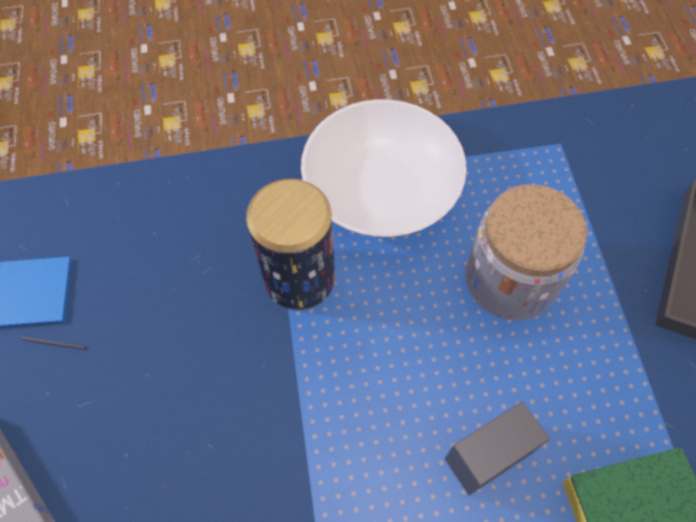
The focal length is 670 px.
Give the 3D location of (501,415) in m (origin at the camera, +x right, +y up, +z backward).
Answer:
(0.117, -0.118, -0.510)

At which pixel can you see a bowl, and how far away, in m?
(385, 167), 0.675 m

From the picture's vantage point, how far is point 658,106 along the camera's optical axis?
0.713m

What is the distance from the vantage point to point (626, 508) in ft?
1.656

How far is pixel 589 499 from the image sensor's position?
0.507 metres

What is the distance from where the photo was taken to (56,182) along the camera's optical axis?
2.216 ft

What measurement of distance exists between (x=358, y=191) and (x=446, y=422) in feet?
0.783

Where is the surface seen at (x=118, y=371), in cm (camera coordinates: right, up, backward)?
(-20.1, -9.7, -58.6)

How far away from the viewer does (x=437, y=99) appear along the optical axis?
5.454 ft

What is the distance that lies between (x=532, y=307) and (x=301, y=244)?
0.691ft

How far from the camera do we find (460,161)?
64.1cm

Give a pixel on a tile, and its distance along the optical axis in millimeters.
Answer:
(31,292), 614 millimeters

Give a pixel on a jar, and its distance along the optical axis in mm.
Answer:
(525, 252), 520 mm

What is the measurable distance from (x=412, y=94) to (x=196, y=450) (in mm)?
1285

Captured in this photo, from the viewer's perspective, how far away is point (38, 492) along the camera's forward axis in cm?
54.1

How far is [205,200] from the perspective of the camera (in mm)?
665

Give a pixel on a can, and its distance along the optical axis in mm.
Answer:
(293, 242), 503 mm
